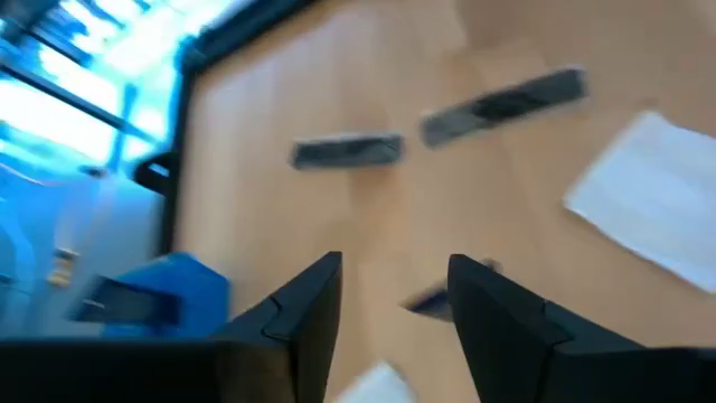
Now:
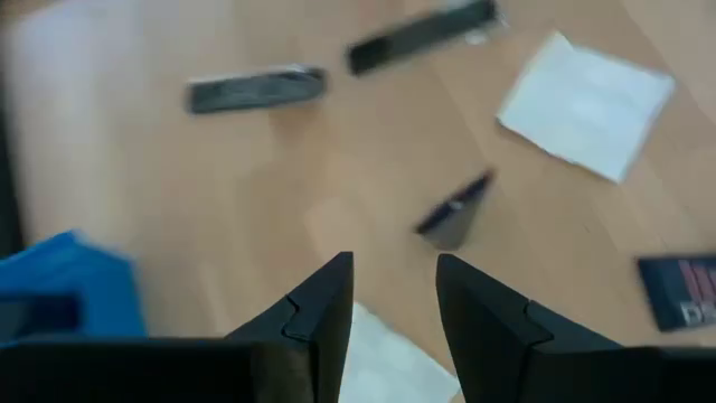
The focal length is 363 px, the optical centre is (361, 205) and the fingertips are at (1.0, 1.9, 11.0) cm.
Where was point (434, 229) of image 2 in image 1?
[435, 310]
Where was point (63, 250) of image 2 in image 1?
[181, 263]
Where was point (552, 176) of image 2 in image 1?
[622, 271]
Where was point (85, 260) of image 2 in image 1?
[194, 273]
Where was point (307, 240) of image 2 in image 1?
[357, 289]
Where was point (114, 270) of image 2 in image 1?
[212, 285]
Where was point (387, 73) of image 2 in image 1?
[460, 144]
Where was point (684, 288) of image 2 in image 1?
out of view
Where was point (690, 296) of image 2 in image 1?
out of view
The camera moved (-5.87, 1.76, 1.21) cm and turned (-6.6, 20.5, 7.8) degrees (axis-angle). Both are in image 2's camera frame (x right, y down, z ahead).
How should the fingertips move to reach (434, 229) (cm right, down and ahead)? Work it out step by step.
In image 1: (435, 310)
Lens distortion: small
With the camera's turn undone = (435, 310) rotated by (6.6, -20.5, -7.8) degrees = (314, 263)
Disparity in x = 314 − 434 = -120 px
Pixels from centre = 314 − 361 = -47 px
Depth = (focal length × move right − pixels from centre × move ahead) ÷ disparity = (363 × (-5.87) − (-47) × 1.21) ÷ (-120) = (-2130.81 − (-56.87)) ÷ (-120) = -2073.94 ÷ (-120) = 17.3 cm
Right of the camera = (x − centre x) × depth ÷ focal length = (434 − 361) × 17.3 ÷ 363 = 3.5 cm
Down from the camera = (y − centre y) × depth ÷ focal length = (229 − 205) × 17.3 ÷ 363 = 1.1 cm
From the fingertips = (right, down, depth) − fingertips = (3.5, 1.1, 17.3) − (1.0, 1.9, 11.0) = (2.5, -0.8, 6.3) cm
Between the fingers? no
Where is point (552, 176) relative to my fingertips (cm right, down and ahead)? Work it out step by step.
In image 1: (622, 271)
Lens distortion: small
With the camera's turn undone = (622, 271) rotated by (6.6, -20.5, -7.8) degrees = (461, 199)
Disparity in x = 461 − 552 = -91 px
Pixels from centre = 461 − 361 = 100 px
Depth = (focal length × move right − pixels from centre × move ahead) ÷ disparity = (363 × (-5.87) − 100 × 1.21) ÷ (-91) = (-2130.81 − 121) ÷ (-91) = -2251.81 ÷ (-91) = 24.7 cm
Right of the camera = (x − centre x) × depth ÷ focal length = (552 − 361) × 24.7 ÷ 363 = 13.0 cm
Down from the camera = (y − centre y) × depth ÷ focal length = (176 − 205) × 24.7 ÷ 363 = -2.0 cm
From the fingertips = (right, down, depth) − fingertips = (13.0, -2.0, 24.7) − (1.0, 1.9, 11.0) = (12.0, -3.9, 13.7) cm
Between the fingers? no
